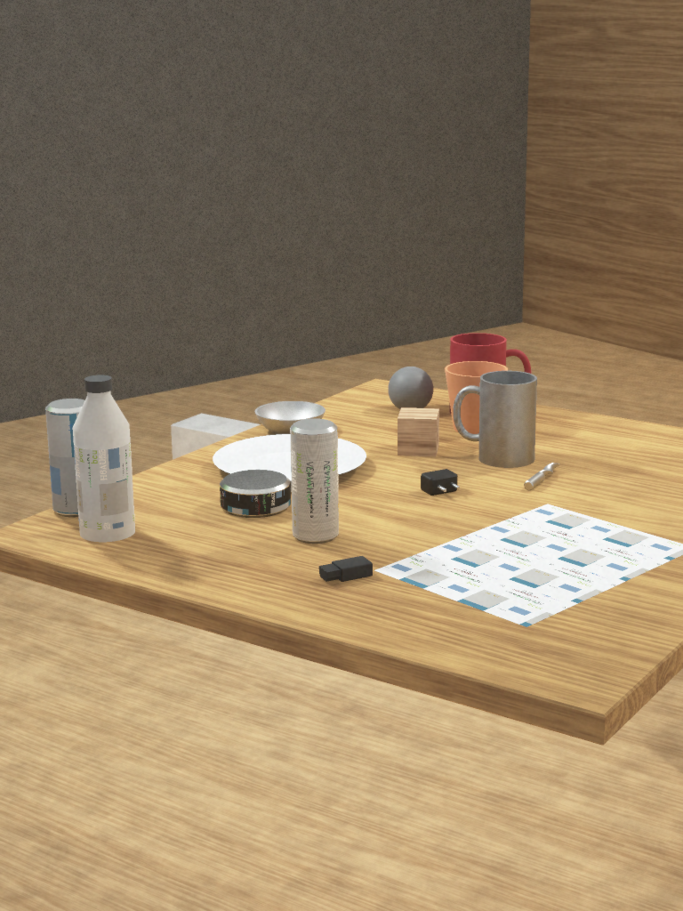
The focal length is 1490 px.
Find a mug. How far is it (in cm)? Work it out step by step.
Position in the image: (502, 418)
Edges: (492, 465), (495, 371)
Size in pixels = √((495 − 492)² + (465 − 371)²) = 94 px
Actual size ≈ 12.8 cm
Depth = focal length × actual size / size in pixels = 1490 × 12.8 / 94 = 202.9 cm
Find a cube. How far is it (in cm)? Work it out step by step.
Position in the image: (418, 431)
Edges: (418, 408), (418, 455)
Size in pixels = 455 − 408 = 47 px
Actual size ≈ 6.4 cm
Depth = focal length × actual size / size in pixels = 1490 × 6.4 / 47 = 202.9 cm
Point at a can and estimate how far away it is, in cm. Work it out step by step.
Position in the image: (314, 480)
Edges: (313, 419), (315, 543)
Size in pixels = √((315 − 313)² + (543 − 419)²) = 124 px
Actual size ≈ 13.9 cm
Depth = focal length × actual size / size in pixels = 1490 × 13.9 / 124 = 167.0 cm
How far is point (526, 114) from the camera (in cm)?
634.2
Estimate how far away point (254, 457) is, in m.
1.972
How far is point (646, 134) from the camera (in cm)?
585.1
